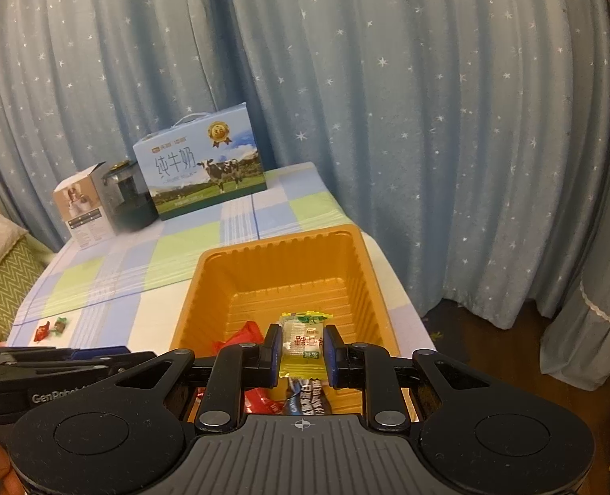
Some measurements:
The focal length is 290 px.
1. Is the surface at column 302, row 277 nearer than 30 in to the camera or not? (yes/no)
Yes
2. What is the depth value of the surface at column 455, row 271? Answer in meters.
About 1.123 m
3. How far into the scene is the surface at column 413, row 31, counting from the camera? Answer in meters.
About 0.597 m
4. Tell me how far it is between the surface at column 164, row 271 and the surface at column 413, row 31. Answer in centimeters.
About 81.6 cm
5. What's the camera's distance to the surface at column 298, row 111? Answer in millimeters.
About 788 mm
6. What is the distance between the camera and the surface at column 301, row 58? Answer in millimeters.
About 694 mm
